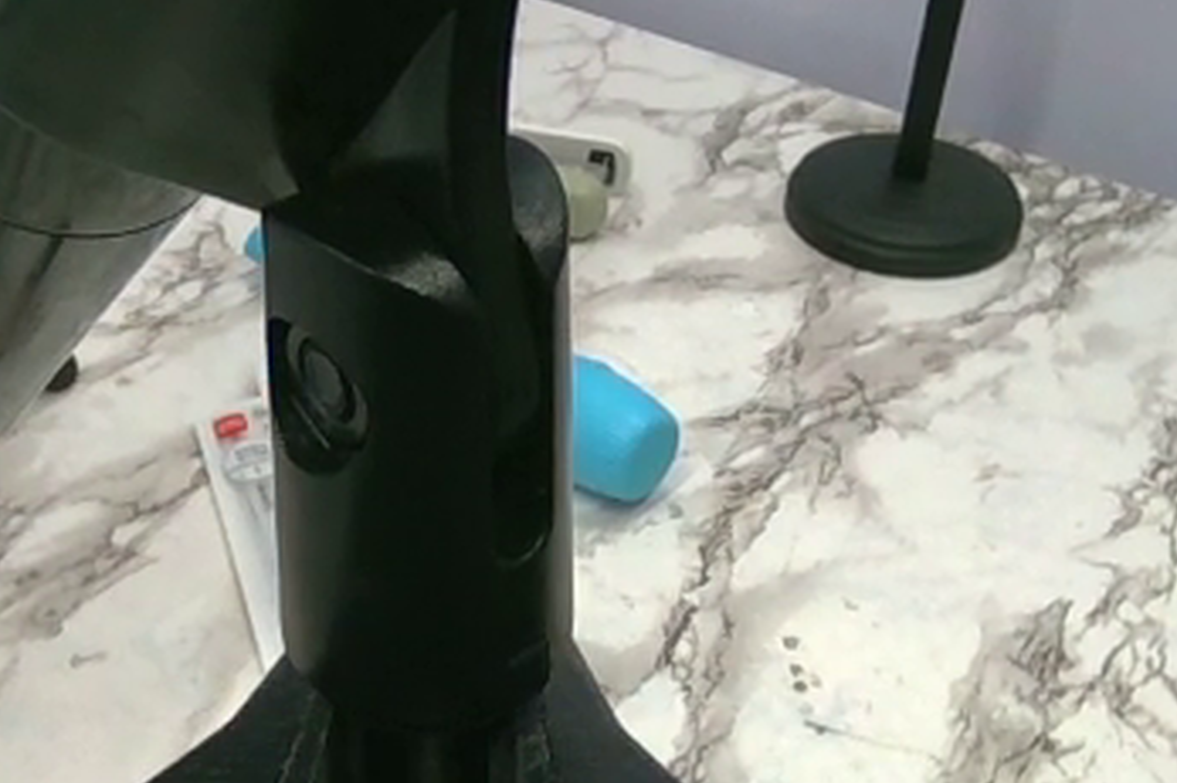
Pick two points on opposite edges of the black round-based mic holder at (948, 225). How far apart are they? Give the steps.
Real span ≈ 10.9 cm
Edges: (790, 194), (1022, 221)
Span in the image = sqrt((1022 - 790)^2 + (221 - 194)^2) = 234 px
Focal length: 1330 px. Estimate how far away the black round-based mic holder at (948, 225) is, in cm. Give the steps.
Distance = focal length * real span / span in the image = 1330 * 10.9 / 234 = 62.0 cm
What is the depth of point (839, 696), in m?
0.434
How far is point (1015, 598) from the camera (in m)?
0.465
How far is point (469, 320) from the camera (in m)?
0.092
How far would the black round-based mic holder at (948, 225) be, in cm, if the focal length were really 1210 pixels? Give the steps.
Distance = focal length * real span / span in the image = 1210 * 10.9 / 234 = 56.4 cm
